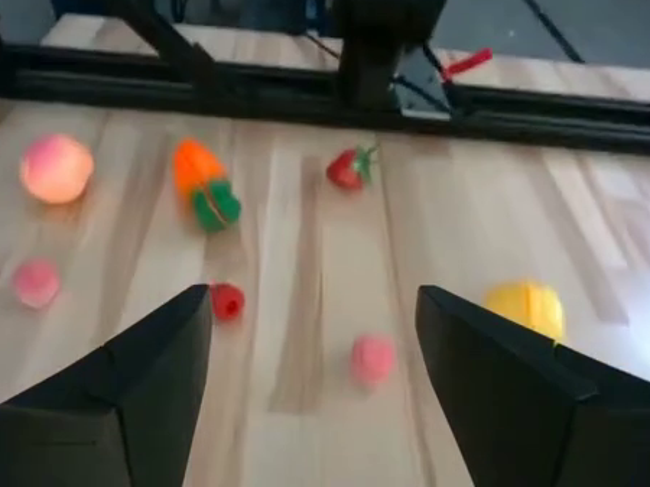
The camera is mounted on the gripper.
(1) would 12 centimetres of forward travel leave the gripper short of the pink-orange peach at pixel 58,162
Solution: Yes
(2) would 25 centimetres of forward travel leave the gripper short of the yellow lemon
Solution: No
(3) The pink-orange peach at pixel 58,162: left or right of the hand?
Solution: Left
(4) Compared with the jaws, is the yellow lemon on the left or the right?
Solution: Right
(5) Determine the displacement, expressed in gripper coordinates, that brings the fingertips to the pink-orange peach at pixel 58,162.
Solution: Left by 17.5 centimetres, down by 2.3 centimetres, forward by 24.1 centimetres
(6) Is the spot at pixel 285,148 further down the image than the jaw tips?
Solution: No
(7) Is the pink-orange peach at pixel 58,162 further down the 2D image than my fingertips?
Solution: No
